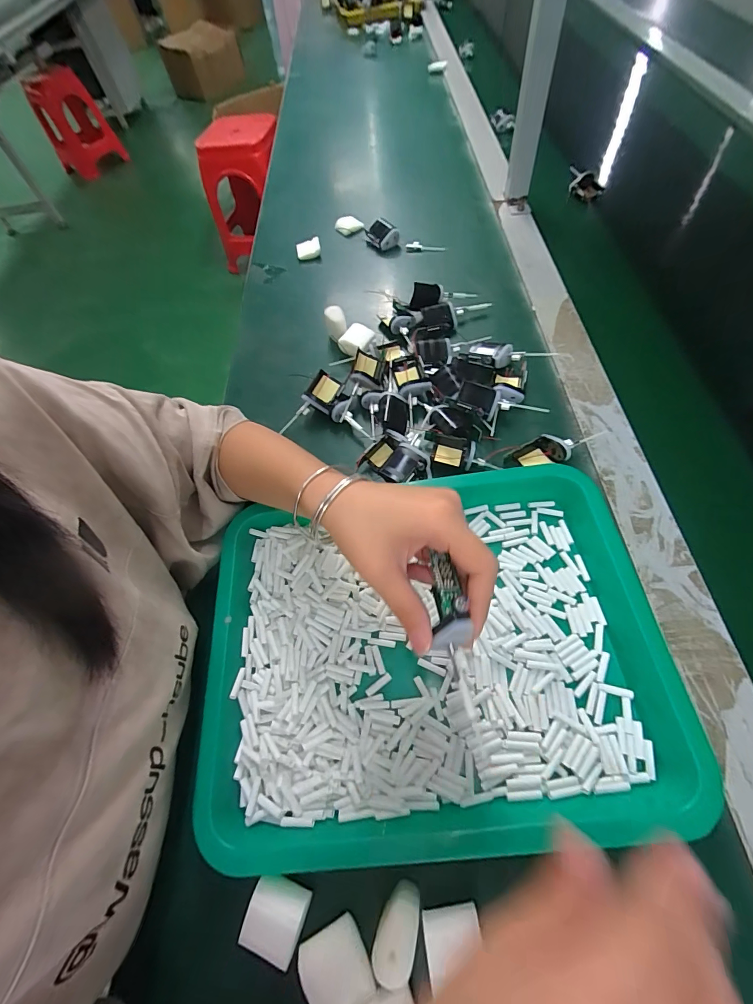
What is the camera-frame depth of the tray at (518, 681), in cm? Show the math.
Opposite edges: (193, 780), (721, 780)
Physical size across the view ~ 40.3 cm
Apparent size = 721 - 193 = 528 px
Focal length ~ 390 px
Depth = focal length * physical size / apparent size = 390 * 40.3 / 528 = 29.8 cm
